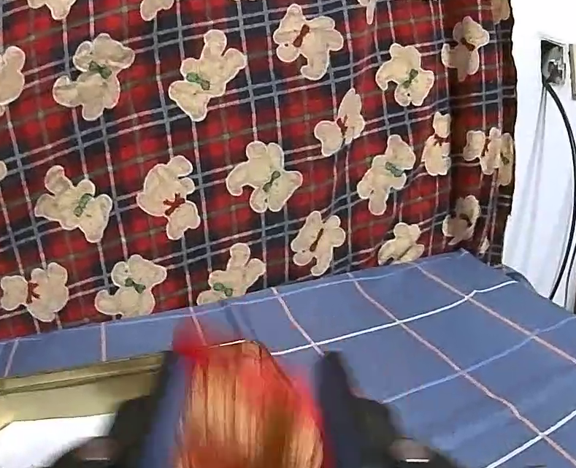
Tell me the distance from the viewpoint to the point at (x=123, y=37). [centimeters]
about 34.4 centimeters
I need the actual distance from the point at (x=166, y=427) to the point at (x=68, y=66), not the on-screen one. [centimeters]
about 34.7 centimeters
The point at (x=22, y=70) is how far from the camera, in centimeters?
about 31.2 centimeters
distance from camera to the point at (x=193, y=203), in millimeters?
about 424 millimeters
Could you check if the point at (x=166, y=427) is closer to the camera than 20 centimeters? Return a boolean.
true
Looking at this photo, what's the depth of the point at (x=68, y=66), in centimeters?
about 33.0 centimeters
